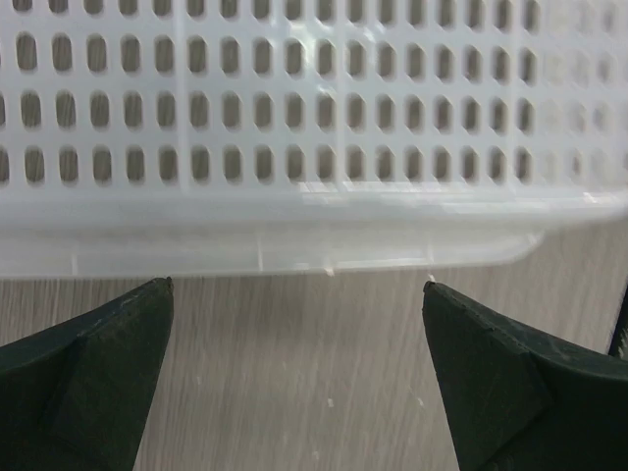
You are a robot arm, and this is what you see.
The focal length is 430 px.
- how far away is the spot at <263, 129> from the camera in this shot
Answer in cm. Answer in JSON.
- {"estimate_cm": 12.7}
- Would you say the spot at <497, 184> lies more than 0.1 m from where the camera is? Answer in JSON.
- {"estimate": true}
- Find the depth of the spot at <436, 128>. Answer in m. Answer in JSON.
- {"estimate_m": 0.133}
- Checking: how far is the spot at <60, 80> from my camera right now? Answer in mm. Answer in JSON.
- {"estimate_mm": 117}
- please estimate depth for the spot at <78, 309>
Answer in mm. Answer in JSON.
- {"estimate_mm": 223}
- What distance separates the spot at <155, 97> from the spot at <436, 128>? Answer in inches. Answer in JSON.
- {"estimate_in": 3.3}
